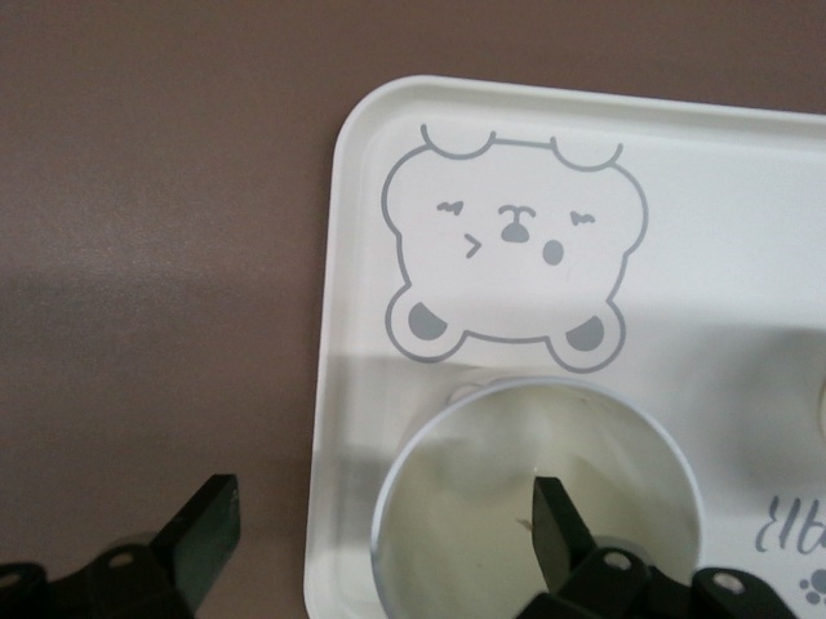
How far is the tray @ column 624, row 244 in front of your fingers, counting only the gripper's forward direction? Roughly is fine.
4 centimeters

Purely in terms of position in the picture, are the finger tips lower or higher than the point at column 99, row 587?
higher

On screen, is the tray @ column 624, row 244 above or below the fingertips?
above

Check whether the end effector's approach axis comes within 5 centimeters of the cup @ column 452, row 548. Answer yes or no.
yes

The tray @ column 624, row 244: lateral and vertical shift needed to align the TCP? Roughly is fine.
right 9 centimeters / up 9 centimeters

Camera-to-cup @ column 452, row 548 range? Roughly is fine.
18 centimeters

